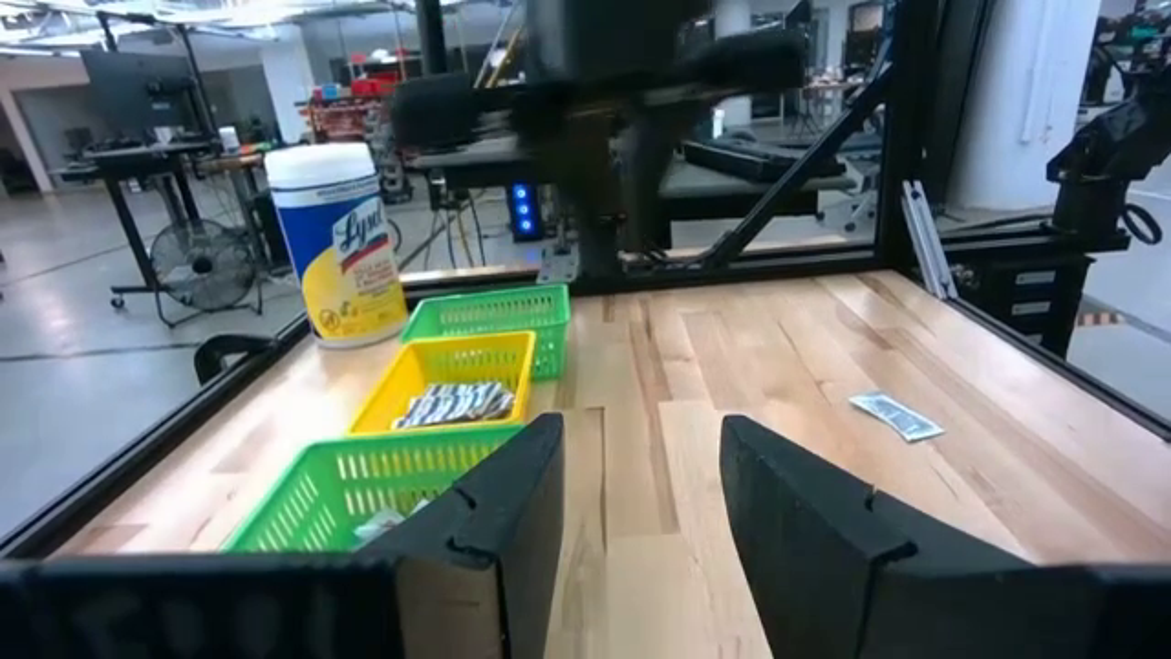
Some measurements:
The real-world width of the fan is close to 0.54 m.
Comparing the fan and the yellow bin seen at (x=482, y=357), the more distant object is the fan.
